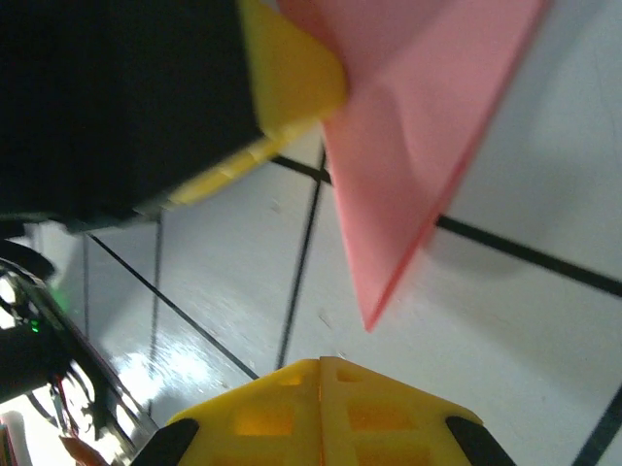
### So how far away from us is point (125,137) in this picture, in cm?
9.0 cm.

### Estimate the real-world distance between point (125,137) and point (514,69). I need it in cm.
9.4 cm.

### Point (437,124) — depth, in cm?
10.5 cm.

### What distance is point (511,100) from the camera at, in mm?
93 mm.

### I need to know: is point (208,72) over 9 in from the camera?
No.

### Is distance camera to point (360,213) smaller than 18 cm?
Yes.

